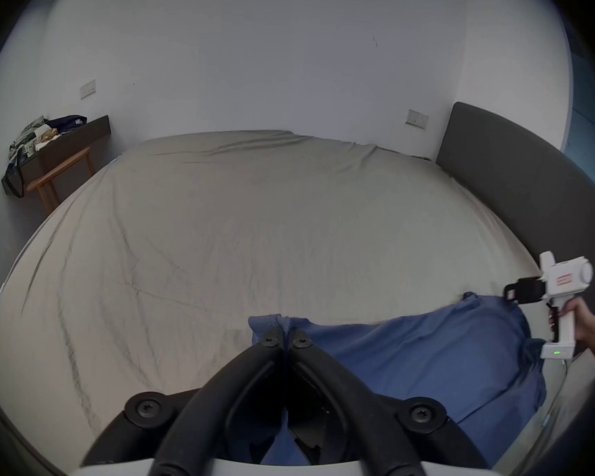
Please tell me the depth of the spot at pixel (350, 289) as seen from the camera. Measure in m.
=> about 0.310 m
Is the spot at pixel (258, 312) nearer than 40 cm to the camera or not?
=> yep
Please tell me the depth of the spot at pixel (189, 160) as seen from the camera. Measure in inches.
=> about 25.3 in
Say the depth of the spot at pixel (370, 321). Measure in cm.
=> about 27.0 cm
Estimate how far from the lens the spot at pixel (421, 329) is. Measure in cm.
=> about 25.0 cm
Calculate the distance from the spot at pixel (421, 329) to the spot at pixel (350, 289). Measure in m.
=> about 0.136 m
